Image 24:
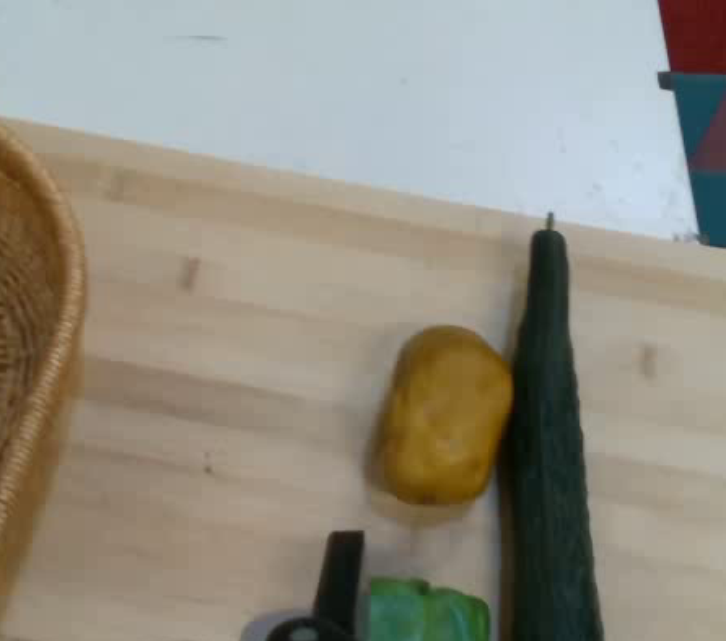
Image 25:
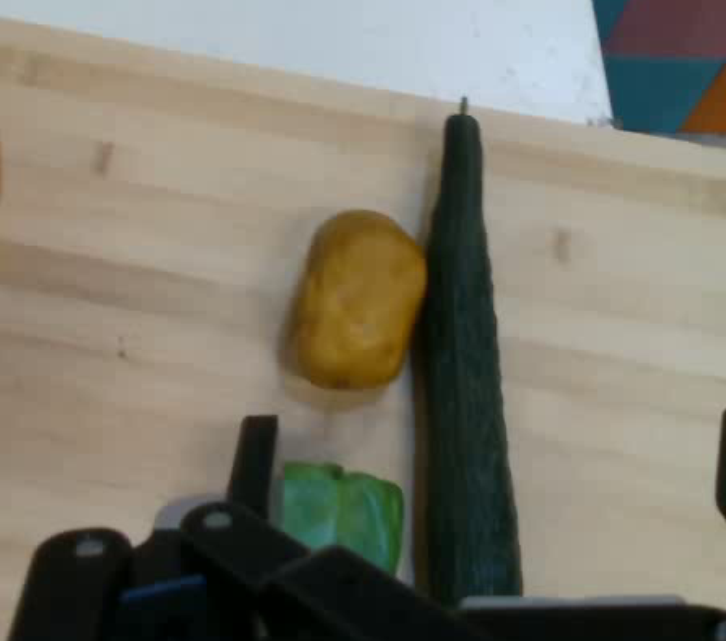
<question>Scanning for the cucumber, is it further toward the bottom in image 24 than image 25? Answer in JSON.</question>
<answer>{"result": "yes"}</answer>
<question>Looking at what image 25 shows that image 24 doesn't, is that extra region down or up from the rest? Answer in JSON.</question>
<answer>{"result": "down"}</answer>
